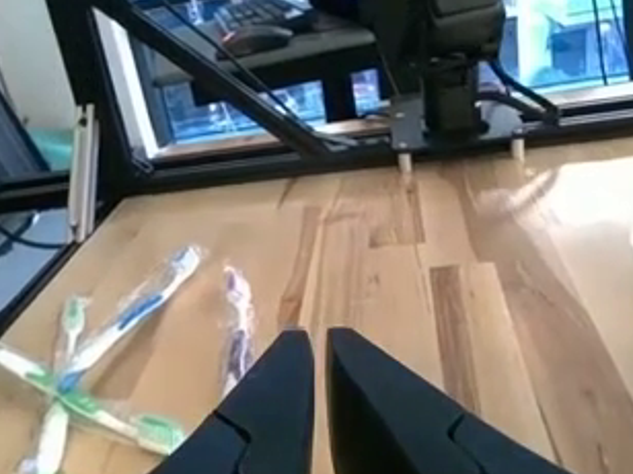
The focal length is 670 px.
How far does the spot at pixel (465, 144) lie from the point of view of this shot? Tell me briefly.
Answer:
It's roughly 649 mm from the lens.
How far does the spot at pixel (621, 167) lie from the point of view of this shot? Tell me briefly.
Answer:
It's roughly 584 mm from the lens.
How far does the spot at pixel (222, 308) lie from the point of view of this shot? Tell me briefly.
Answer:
It's roughly 467 mm from the lens.
